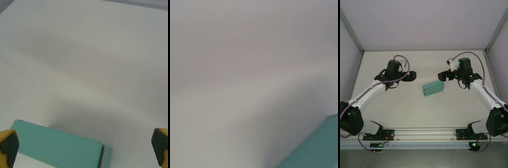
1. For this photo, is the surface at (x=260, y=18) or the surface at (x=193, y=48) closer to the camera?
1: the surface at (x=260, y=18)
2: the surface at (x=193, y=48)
2
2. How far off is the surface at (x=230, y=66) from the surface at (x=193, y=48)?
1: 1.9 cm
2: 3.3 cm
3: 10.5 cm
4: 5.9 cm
4
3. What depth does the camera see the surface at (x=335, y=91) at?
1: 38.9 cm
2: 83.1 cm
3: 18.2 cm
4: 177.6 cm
1
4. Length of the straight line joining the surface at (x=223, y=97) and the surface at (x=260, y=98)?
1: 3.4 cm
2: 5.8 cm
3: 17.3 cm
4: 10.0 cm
2
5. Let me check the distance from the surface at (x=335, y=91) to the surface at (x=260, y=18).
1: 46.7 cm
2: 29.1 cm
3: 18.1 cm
3
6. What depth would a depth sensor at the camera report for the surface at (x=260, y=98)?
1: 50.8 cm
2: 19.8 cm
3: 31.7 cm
3
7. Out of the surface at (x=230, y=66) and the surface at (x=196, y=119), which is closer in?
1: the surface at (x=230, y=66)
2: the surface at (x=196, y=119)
2
